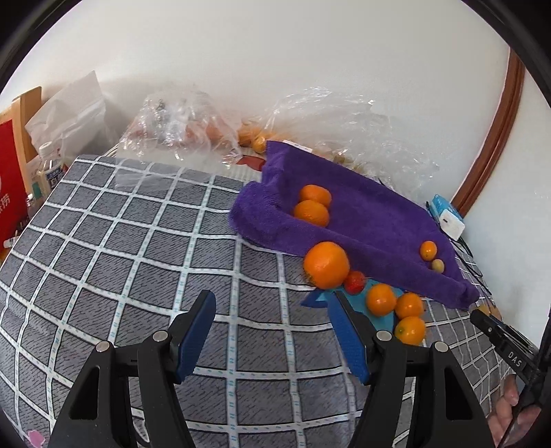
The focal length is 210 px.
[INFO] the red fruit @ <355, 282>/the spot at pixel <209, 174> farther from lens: the spot at pixel <209, 174>
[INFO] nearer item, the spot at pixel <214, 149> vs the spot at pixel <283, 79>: the spot at pixel <214, 149>
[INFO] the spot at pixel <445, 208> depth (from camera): 418 mm
